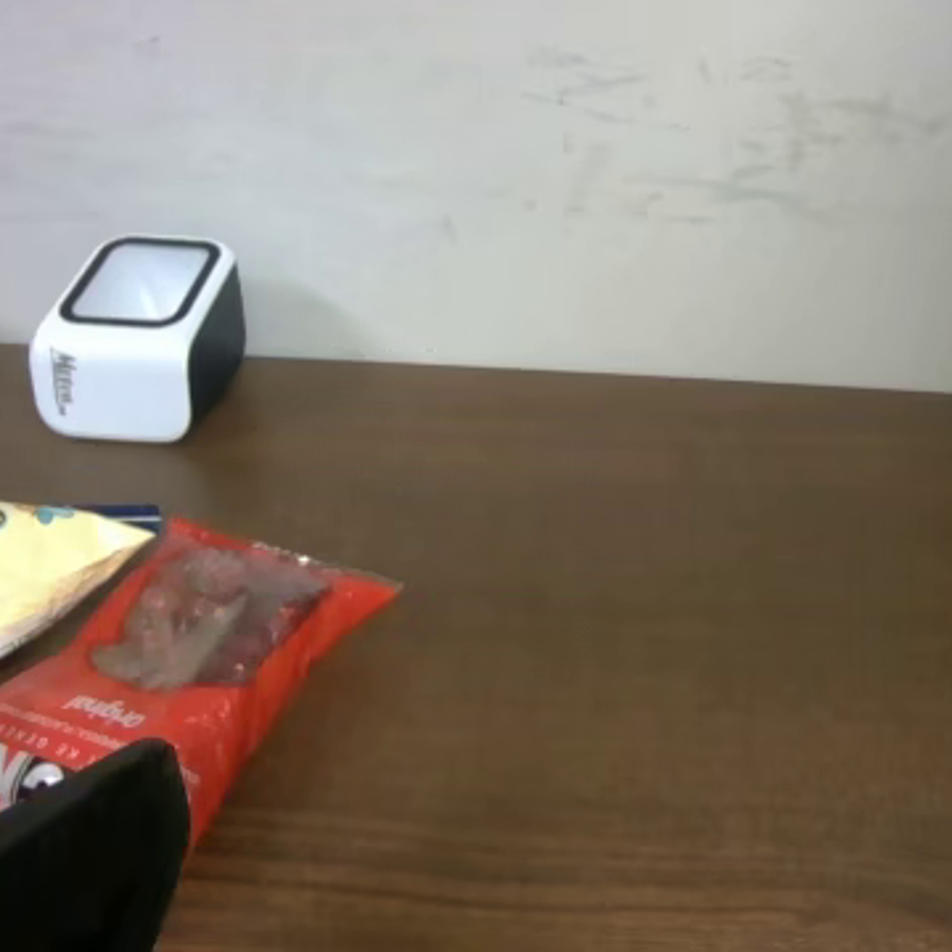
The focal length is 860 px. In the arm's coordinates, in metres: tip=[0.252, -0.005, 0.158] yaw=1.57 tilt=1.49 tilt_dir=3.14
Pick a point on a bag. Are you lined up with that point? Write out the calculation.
Bag: at (178, 670)
Where the gripper would land if lowered straight down: below the picture
Error right in the picture ~ -0.141 m
Error up in the picture ~ 0.160 m
Picture right, in the arm's axes = (cos(yaw), sin(yaw)) = (cos(1.57), sin(1.57)) = (0.001, 1.000)
Picture up, in the arm's axes = (-sin(yaw), cos(yaw)) = (-1.000, 0.001)
Move = error right * picture right + error up * picture up = -0.141 * (0.001, 1.000) + 0.160 * (-1.000, 0.001) = (-0.160, -0.141) m
Target = tip + move = (0.252, -0.005) + (-0.160, -0.141) = (0.092, -0.146) m
Distance to move = sqrt((-0.160)**2 + (-0.141)**2) = 0.213 m
Lined up (within 0.02 m)? 0.213 >= 0.02, so no
